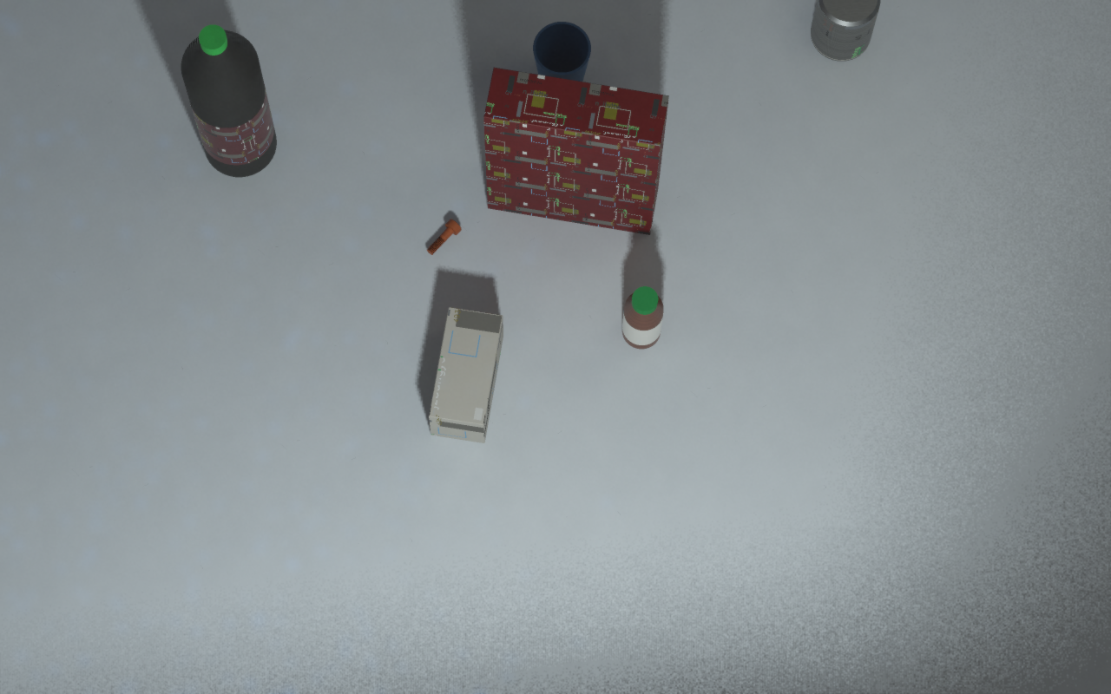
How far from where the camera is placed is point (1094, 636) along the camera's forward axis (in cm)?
322.8

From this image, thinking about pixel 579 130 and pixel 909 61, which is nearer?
pixel 579 130

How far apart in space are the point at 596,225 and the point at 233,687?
69.4 cm

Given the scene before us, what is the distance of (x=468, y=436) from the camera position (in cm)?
327.6

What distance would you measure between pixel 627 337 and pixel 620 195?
0.17 metres

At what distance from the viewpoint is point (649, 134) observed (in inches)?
122.33

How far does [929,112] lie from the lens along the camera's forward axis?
3426 millimetres

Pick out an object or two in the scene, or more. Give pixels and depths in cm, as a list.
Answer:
- bottle (229, 101): 317.6 cm
- cup (562, 51): 339.7 cm

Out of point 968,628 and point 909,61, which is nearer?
point 968,628

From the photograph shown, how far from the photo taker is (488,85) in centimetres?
343.2

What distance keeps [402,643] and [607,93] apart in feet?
2.19

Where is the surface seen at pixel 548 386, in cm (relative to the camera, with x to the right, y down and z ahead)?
(-0.8, 4.6, 331.5)

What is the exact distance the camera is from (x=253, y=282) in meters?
3.35

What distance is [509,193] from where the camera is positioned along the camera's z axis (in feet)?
10.90

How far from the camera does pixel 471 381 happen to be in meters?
3.24

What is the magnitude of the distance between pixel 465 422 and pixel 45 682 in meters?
0.56

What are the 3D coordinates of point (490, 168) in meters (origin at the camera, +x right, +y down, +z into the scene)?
(-0.074, -0.205, 3.257)
